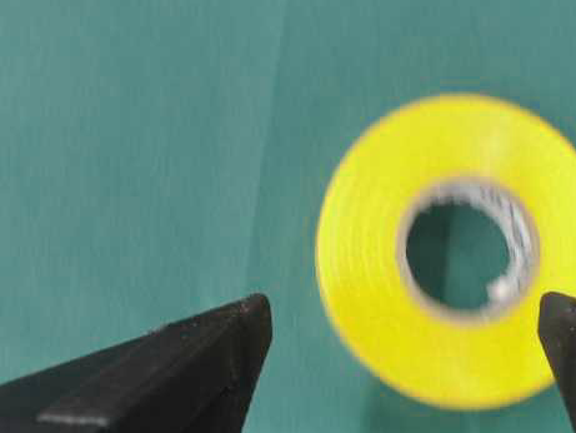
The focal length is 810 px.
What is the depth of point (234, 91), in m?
0.218
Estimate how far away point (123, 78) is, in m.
0.214
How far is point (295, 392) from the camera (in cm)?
21.5
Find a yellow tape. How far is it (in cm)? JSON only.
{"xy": [447, 363], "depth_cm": 20.2}
